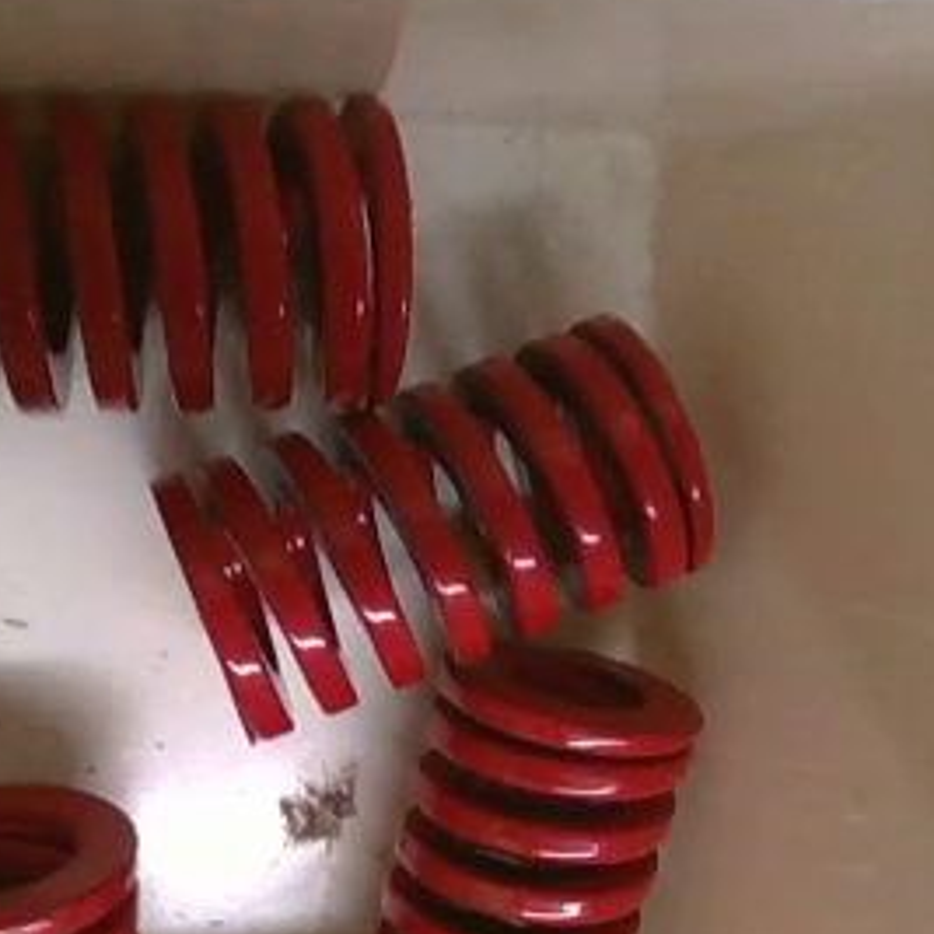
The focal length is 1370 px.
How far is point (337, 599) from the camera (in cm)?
15.8
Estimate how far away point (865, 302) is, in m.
0.12
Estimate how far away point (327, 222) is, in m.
0.12
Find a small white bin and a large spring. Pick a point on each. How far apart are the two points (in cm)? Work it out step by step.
Small white bin: at (869, 180), depth ~ 12.1 cm
Large spring: at (5, 232), depth ~ 12.0 cm
Difference in the image plane ~ 7.7 cm
Depth difference = 12.1 - 12.0 = 0.1 cm
Distance = sqrt(difference in the image plane**2 + depth difference**2) = sqrt(7.7**2 + 0.1**2) = 7.7 cm
